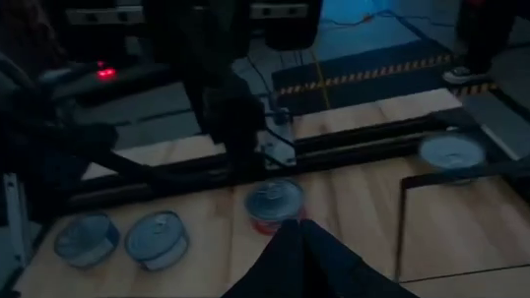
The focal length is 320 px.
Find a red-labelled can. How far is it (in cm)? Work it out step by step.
Position in the image: (275, 202)
Edges: (250, 218), (302, 190)
Span in the image = √((302 - 250)² + (218 - 190)²) = 59 px
Physical span ≈ 8.4 cm
Depth = focal length · physical span / span in the image = 320 · 8.4 / 59 = 45.6 cm
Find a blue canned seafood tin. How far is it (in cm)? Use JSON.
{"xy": [86, 241], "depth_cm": 46.9}
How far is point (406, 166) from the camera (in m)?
0.494
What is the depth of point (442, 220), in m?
0.406
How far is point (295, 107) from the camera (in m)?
2.375
